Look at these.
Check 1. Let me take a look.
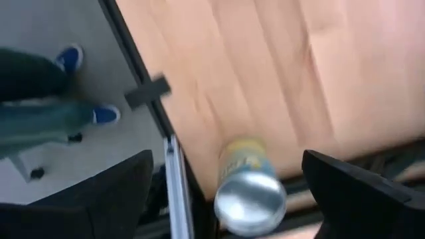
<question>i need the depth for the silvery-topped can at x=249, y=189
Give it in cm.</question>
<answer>19.8</answer>
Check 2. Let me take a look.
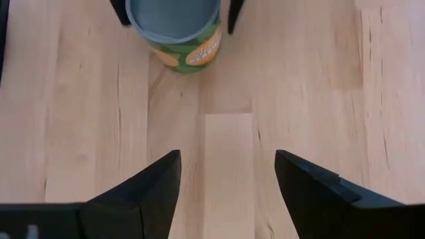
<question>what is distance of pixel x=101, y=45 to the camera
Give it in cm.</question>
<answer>20.3</answer>
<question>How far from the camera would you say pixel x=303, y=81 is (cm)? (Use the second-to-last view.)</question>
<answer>26.4</answer>
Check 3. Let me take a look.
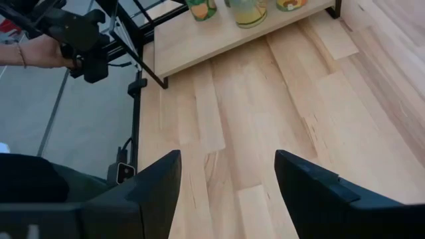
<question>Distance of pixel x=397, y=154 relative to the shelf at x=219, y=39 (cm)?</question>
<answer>36.7</answer>
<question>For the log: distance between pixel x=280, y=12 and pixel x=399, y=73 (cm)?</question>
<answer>23.7</answer>
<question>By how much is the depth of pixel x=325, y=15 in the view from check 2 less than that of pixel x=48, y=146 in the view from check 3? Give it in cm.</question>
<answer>183.3</answer>
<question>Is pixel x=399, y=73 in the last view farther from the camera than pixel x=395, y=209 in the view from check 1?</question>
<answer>yep</answer>
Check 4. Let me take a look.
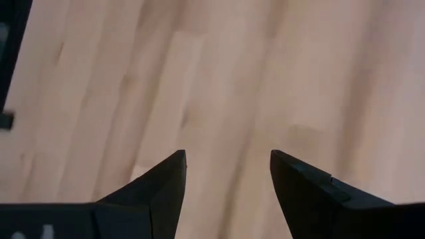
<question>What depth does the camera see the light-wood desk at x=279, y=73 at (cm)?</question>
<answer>28.1</answer>
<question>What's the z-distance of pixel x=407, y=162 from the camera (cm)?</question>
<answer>28.0</answer>
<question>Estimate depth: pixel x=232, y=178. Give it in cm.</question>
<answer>28.5</answer>
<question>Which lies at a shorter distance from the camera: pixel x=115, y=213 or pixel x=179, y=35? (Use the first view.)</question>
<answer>pixel x=115, y=213</answer>
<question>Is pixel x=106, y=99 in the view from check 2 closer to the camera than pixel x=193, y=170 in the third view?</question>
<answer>yep</answer>
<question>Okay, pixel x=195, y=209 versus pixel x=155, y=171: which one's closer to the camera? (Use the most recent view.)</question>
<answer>pixel x=155, y=171</answer>
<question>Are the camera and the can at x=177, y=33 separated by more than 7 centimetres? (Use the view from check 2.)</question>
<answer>yep</answer>
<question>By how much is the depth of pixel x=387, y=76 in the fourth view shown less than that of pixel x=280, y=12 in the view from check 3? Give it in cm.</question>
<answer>16.0</answer>
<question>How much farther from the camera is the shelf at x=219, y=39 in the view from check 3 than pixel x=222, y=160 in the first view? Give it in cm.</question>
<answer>20.4</answer>
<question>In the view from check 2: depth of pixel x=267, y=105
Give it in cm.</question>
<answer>18.5</answer>
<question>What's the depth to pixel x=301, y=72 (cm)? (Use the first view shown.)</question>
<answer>26.1</answer>
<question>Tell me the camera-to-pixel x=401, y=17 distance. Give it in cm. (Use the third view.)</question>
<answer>38.1</answer>
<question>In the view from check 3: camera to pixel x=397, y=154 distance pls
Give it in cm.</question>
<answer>29.0</answer>
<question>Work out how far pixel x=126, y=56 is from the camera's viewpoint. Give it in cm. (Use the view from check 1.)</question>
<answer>27.4</answer>
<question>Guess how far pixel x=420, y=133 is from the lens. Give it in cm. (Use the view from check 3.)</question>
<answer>29.1</answer>
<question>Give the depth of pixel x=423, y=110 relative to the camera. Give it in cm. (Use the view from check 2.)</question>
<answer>17.5</answer>
